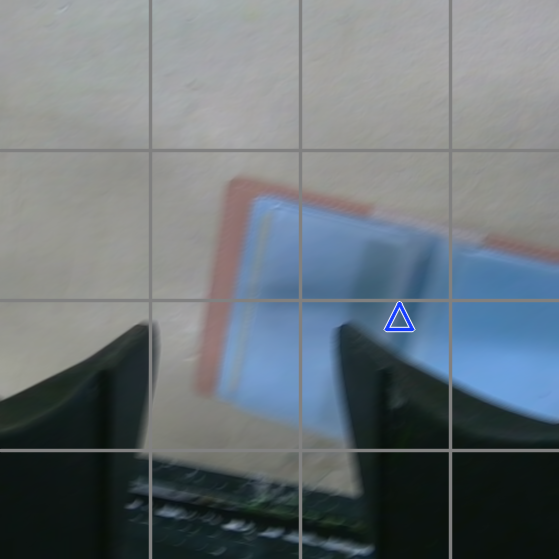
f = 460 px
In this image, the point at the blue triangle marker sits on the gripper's right.
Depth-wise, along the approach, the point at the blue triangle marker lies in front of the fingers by 2 cm.
